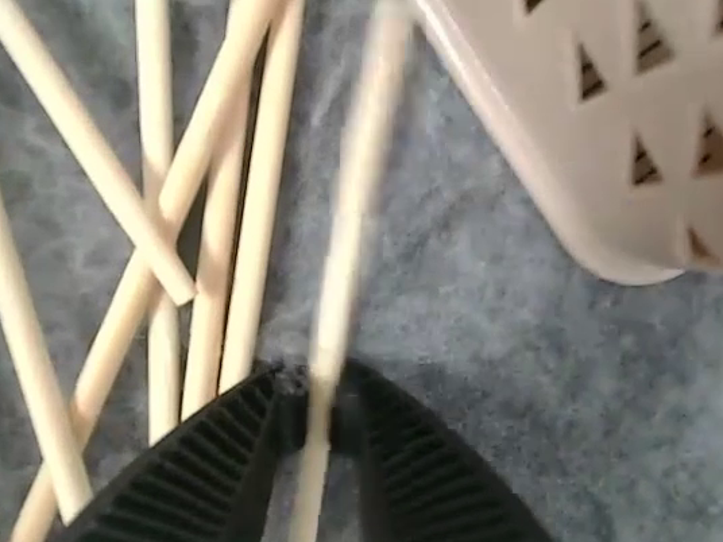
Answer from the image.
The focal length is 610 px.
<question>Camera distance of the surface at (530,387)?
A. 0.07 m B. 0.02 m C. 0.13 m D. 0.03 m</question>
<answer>C</answer>
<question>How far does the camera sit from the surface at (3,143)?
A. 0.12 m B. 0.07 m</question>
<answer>A</answer>
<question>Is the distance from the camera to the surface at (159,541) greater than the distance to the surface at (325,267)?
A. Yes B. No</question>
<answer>B</answer>
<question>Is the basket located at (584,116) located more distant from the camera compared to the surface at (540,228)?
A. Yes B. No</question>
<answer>B</answer>
